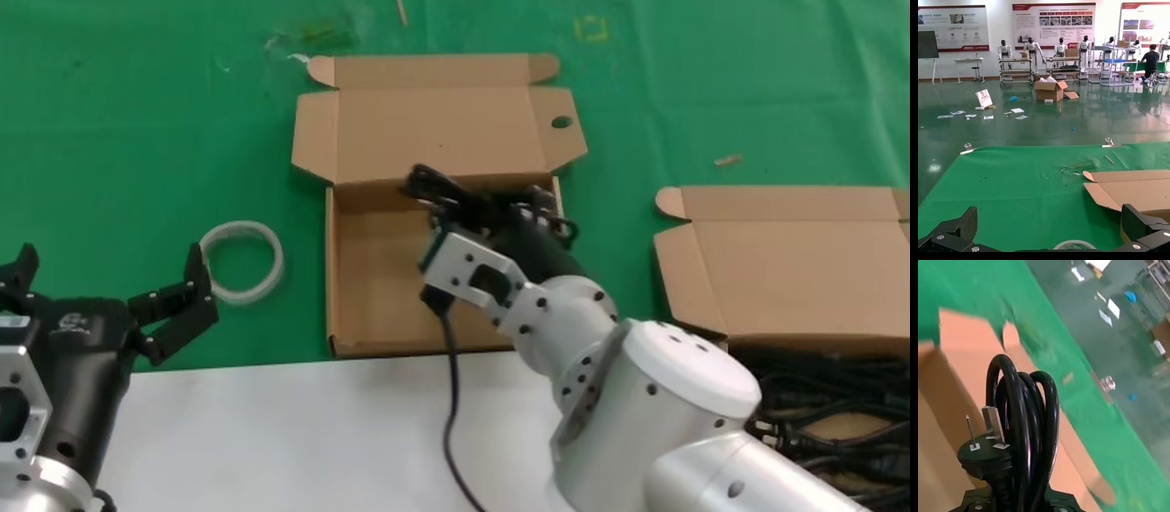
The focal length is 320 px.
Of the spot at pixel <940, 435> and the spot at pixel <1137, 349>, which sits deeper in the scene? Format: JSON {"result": "spot at pixel <1137, 349>"}
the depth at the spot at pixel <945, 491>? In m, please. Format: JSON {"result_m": 0.292}
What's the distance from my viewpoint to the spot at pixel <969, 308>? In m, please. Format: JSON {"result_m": 0.461}
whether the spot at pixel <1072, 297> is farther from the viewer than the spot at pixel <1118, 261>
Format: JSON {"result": false}
